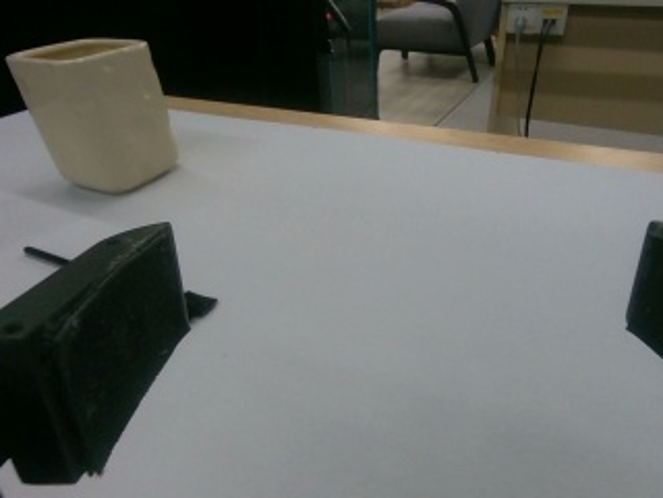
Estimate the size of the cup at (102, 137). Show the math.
True span ~ 13.7 cm
Edges: (73, 41), (120, 192)
Apparent span = sqrt((120 - 73)**2 + (192 - 41)**2) = 158 px
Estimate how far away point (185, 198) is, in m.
0.374
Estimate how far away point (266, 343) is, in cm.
23.4
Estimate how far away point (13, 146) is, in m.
0.487
